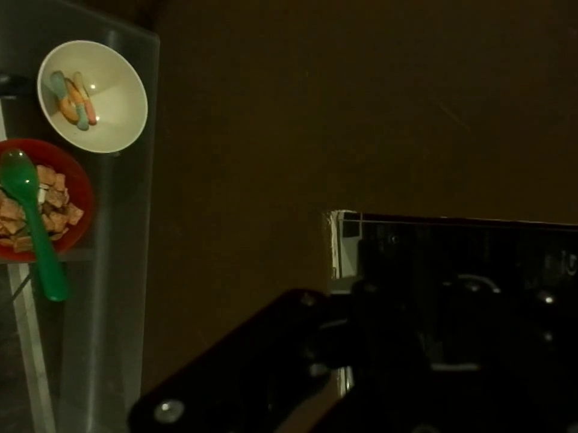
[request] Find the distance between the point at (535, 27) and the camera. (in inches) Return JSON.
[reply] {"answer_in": 13.3}
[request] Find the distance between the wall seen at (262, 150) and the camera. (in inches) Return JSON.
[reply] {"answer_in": 21.2}
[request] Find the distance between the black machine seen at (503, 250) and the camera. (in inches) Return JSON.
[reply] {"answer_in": 17.0}
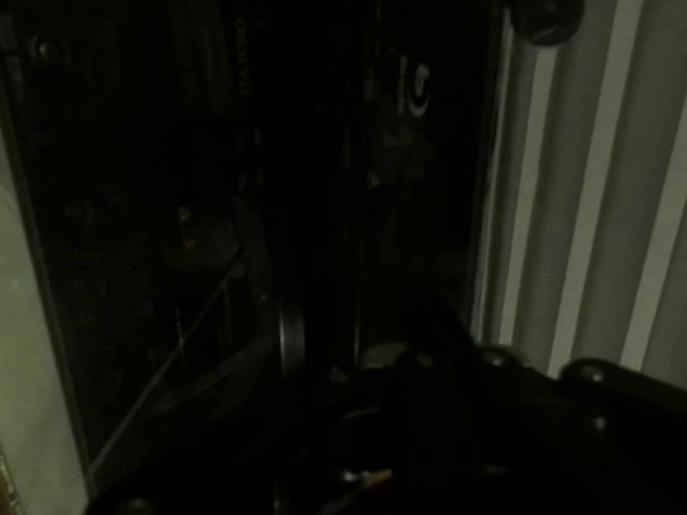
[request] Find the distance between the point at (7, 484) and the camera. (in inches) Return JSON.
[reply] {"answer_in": 13.0}
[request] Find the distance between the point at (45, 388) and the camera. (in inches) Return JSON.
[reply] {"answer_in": 13.5}
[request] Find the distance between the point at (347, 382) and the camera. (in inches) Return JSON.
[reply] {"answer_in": 4.7}
